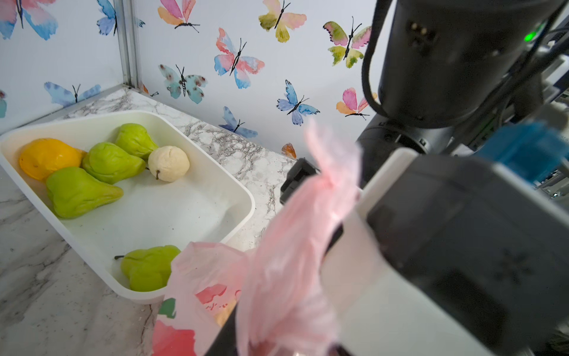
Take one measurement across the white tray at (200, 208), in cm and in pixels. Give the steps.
Physical size ≈ 26.7 cm
Opposite edges: (62, 236), (176, 129)
Size in the image = sqrt((176 - 62)^2 + (236 - 129)^2) = 156 px
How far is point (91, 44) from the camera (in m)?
0.491
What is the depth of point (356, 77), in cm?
59.5
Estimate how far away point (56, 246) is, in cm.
29.4
